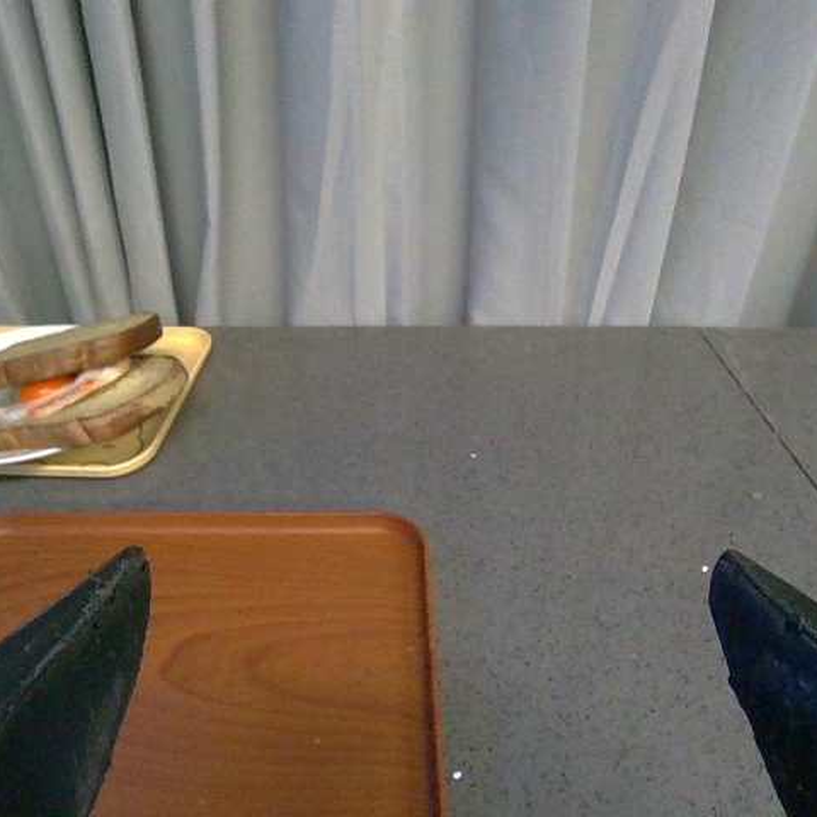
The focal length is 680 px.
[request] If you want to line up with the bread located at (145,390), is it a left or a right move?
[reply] Left
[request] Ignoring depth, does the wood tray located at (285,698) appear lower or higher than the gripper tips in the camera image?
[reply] Lower
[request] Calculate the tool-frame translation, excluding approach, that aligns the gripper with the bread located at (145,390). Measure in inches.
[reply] Left by 7.1 inches and down by 6.5 inches
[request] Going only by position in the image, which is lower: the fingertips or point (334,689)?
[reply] Point (334,689)
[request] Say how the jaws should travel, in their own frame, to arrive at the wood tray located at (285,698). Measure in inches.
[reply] Left by 2.1 inches, down by 9.0 inches and forward by 6.0 inches
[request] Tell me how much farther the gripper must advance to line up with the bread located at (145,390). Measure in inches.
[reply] 14.5 inches
